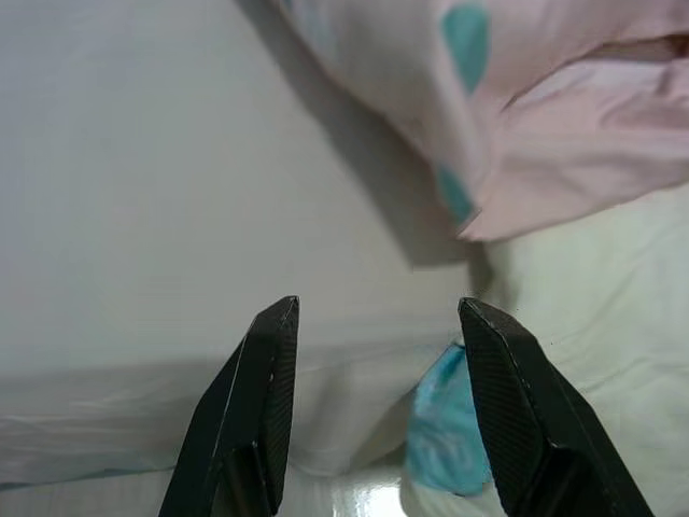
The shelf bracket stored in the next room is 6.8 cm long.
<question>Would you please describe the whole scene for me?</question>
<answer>Two dark gripper fingers reach in from the bottom of the picture over a pale, smooth surface. Pale pink fabric with teal markings hangs in the upper right, and cream-coloured cloth lies along the right side. A patch of bright blue material is partly hidden behind the right finger.</answer>
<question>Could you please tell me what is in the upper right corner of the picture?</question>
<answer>Pale pink fabric with teal spots</answer>
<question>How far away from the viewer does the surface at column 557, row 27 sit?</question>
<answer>In camera coordinates, the surface at column 557, row 27 has a depth of 223 mm.</answer>
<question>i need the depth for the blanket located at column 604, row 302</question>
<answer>The blanket located at column 604, row 302 appears at a camera distance of 224 mm.</answer>
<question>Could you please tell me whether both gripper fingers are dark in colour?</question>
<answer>Yes, both gripper fingers are dark.</answer>
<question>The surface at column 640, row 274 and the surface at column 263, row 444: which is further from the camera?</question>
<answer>Between the surface at column 640, row 274 and the surface at column 263, row 444, the greater distance from the camera belongs to the surface at column 640, row 274.</answer>
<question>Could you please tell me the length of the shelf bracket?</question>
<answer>6.8 cm</answer>
